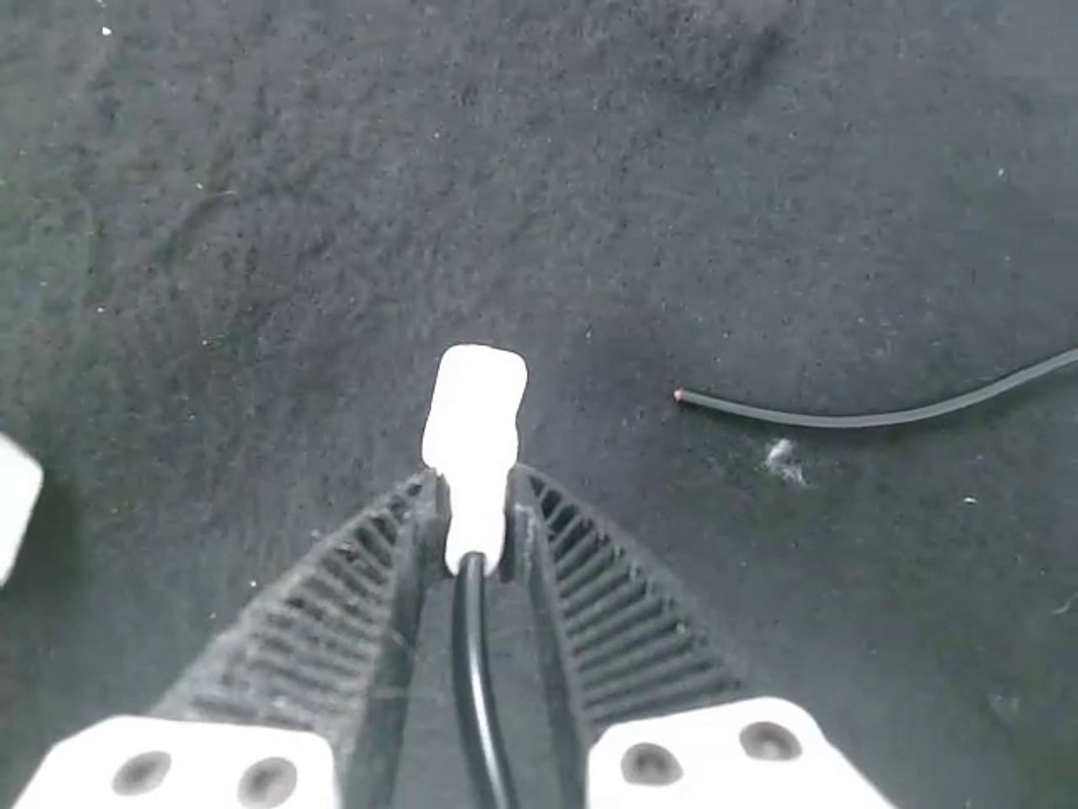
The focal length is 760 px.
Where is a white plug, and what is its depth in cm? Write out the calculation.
Position in the image: (472, 422)
Opposite edges: (422, 451), (512, 465)
Size in pixels = √((512 − 422)² + (465 − 451)²) = 91 px
Physical size ≈ 1.7 cm
Depth = focal length × physical size ÷ size in pixels = 760 × 1.7 ÷ 91 = 14.2 cm
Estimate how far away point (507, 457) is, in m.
0.14
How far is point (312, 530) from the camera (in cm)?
17.9
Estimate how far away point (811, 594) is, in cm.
17.9
